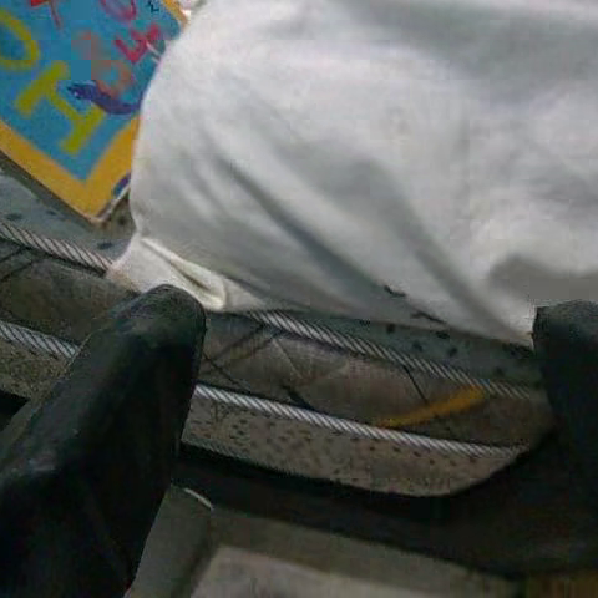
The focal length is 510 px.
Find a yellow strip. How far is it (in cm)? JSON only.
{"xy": [461, 401], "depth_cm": 30.6}
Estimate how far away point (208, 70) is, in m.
0.243
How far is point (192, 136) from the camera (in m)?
0.246
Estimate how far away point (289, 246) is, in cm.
24.7
